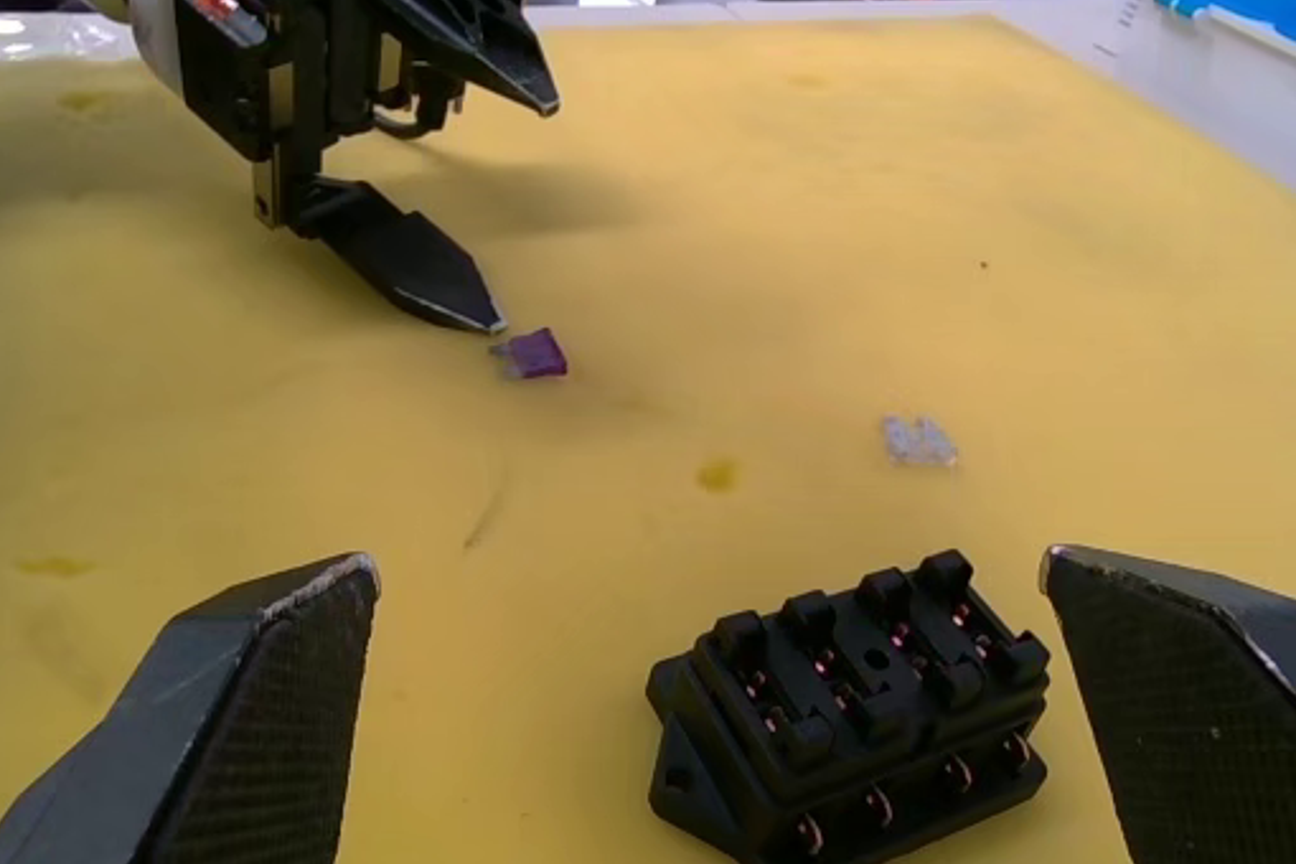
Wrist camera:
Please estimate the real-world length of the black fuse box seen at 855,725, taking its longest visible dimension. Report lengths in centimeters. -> 7.8
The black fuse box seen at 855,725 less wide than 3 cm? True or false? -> false
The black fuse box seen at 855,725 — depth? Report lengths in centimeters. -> 17.8
